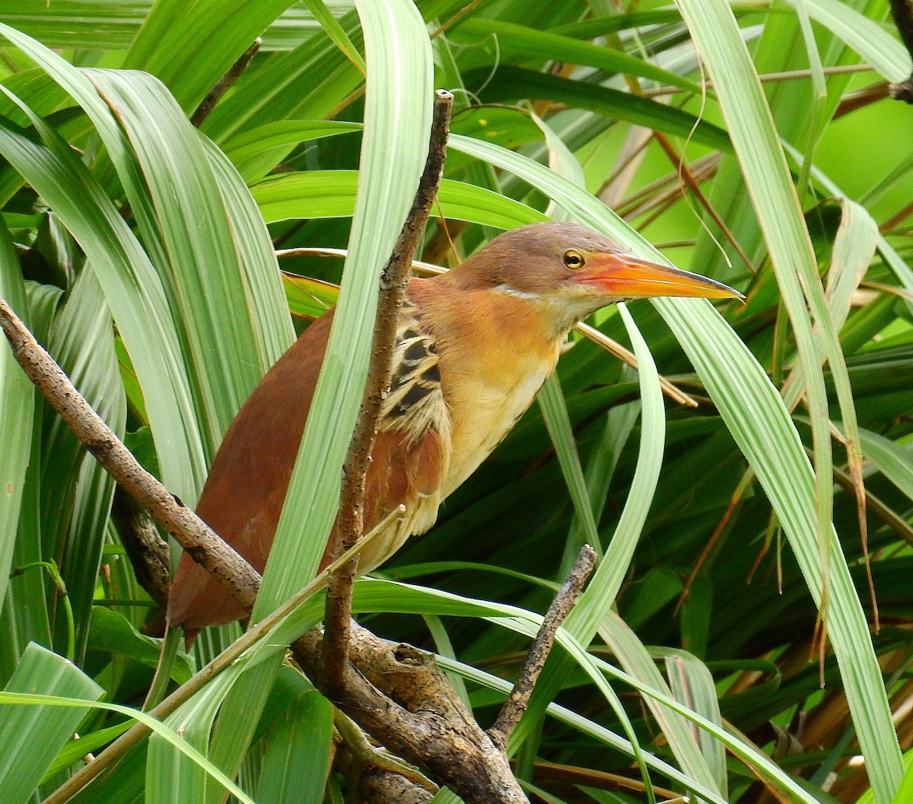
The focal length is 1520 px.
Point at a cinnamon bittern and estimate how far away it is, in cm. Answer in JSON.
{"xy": [428, 396], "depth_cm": 50.8}
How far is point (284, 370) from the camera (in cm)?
49.1
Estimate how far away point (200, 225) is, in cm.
46.3
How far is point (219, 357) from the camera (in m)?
0.472
